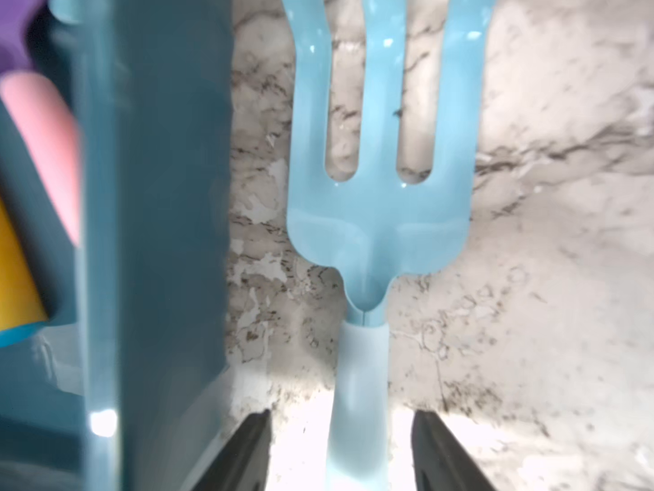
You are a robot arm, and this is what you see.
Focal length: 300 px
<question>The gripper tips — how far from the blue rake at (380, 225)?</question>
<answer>Around 6.5 cm to the blue rake at (380, 225).</answer>
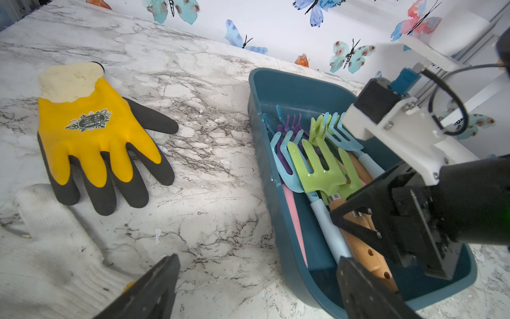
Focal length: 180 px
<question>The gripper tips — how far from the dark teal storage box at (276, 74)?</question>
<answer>Around 31.7 cm to the dark teal storage box at (276, 74).</answer>
